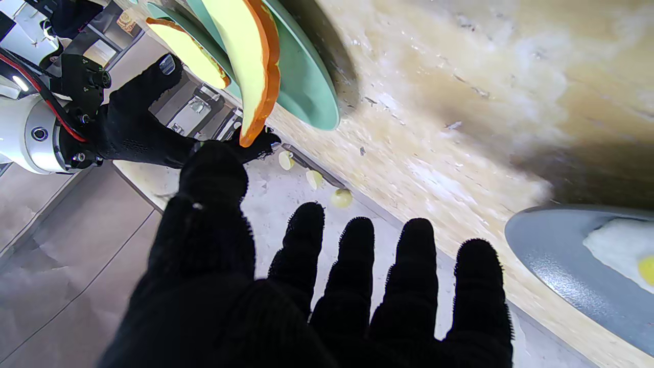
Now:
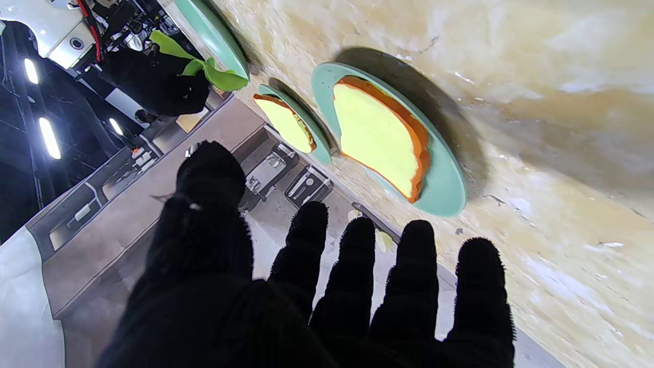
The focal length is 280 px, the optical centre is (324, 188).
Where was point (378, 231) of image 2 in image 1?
[309, 170]
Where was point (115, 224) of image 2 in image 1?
[20, 188]
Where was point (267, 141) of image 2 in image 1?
[188, 84]
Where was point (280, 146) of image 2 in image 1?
[203, 89]
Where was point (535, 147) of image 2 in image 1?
[372, 20]
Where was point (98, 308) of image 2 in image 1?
[17, 279]
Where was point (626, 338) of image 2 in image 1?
[491, 226]
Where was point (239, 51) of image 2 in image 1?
out of view
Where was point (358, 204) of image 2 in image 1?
[288, 145]
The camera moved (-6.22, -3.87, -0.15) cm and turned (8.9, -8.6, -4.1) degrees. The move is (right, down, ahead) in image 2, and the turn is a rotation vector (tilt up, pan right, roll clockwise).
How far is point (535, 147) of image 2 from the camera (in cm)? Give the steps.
Match in image 1: (372, 20)
Lens distortion: small
With the camera's turn undone = (372, 20) rotated by (-8.9, 8.6, 4.1) degrees = (421, 74)
Disparity in x = 421 - 535 = -114 px
Pixels from centre = 421 - 324 = 97 px
Depth = (focal length × move right - pixels from centre × move ahead) / disparity = (280 × (-6.22) - 97 × (-0.15)) / (-114) = (-1741.6 - (-14.55)) / (-114) = -1727.05 / (-114) = 15.1 cm
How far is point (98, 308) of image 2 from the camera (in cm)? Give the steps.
Match in image 1: (17, 279)
Lens distortion: too large to triangulate
Depth ≈ 72.4 cm
